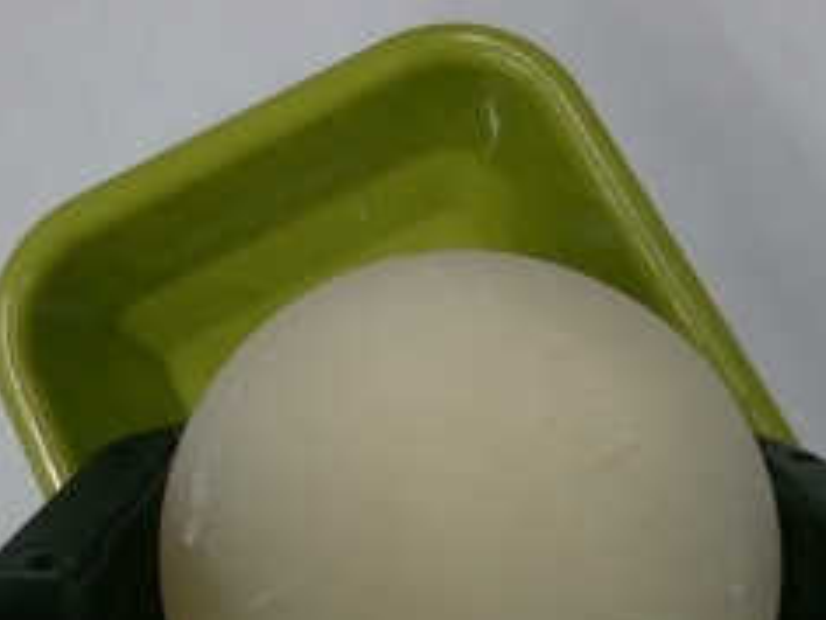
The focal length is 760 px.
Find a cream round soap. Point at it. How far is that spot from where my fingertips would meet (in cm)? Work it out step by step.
Where the fingertips would meet: at (433, 460), depth ≈ 11.2 cm
Cream round soap: at (474, 555), depth ≈ 6.6 cm
Ahead = object depth - fingertip depth = 6.6 - 11.2 = -4.6 cm
Right of the fingertips ≈ 0.0 cm
Down from the fingertips ≈ 0.6 cm
Straight-line distance = √(ahead² + right² + down²) = √((-4.6)² + 0.0² + 0.6²) = 4.6 cm
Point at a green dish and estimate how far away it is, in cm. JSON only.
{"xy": [439, 145], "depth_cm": 12.2}
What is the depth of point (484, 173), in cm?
12.5
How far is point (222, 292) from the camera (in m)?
0.13
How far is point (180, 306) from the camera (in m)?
0.13
